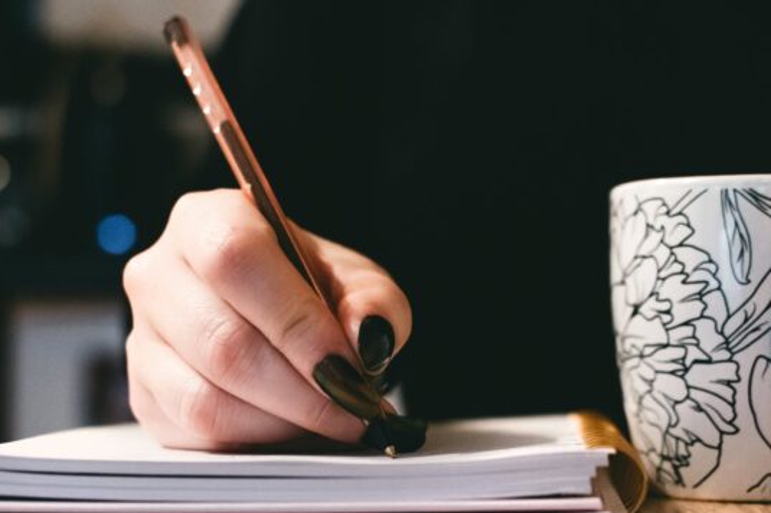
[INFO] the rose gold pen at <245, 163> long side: 0.137 metres
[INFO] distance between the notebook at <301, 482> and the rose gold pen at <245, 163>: 0.093 metres
